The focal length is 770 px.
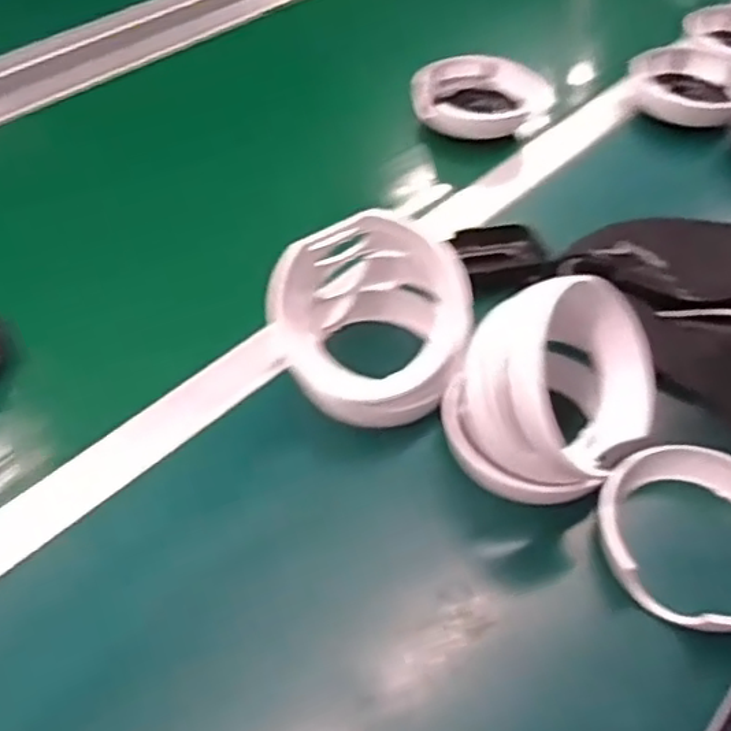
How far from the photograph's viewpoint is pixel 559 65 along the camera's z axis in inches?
64.79

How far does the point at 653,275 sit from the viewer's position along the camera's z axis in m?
0.592

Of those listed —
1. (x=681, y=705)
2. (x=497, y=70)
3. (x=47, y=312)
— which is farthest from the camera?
(x=47, y=312)

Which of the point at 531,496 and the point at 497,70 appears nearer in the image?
the point at 531,496

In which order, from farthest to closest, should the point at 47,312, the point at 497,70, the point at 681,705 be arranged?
1. the point at 47,312
2. the point at 497,70
3. the point at 681,705

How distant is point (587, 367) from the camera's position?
529mm

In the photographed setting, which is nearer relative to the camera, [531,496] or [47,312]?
[531,496]

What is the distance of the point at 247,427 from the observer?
0.541 meters

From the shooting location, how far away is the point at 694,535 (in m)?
0.504

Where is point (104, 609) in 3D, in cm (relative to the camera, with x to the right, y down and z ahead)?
(-17.3, 16.2, 50.4)

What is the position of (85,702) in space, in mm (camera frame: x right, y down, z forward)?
(-179, 216, 484)

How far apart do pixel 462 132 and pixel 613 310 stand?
0.348 m

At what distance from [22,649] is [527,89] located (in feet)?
2.223

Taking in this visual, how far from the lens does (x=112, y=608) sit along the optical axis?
1.665 feet

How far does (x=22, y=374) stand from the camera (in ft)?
3.456

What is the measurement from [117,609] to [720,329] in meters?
0.473

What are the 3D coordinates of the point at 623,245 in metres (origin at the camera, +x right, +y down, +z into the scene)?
(0.202, -0.093, 0.606)

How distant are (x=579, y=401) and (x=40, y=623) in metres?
0.383

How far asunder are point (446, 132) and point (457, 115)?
0.019m

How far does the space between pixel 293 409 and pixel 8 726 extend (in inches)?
10.25

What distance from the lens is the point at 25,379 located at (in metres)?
1.057

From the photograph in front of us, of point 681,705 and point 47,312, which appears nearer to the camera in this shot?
point 681,705

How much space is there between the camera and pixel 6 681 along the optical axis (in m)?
0.455
